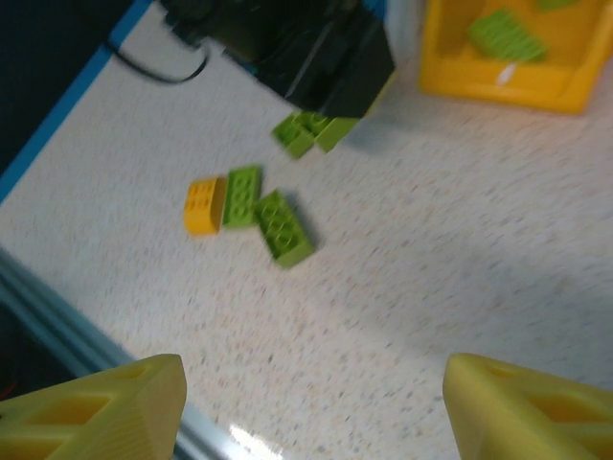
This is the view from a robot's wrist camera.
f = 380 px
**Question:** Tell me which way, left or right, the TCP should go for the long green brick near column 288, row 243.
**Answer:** Left.

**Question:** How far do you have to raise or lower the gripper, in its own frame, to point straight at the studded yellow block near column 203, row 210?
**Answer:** Down: 6.5 centimeters.

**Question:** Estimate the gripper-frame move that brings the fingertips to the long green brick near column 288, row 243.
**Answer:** Left: 1.8 centimeters, then down: 6.9 centimeters, then forward: 20.0 centimeters.

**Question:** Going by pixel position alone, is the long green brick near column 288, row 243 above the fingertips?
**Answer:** Yes.

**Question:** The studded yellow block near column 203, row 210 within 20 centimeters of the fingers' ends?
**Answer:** No.

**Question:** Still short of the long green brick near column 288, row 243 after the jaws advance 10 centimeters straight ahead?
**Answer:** Yes.

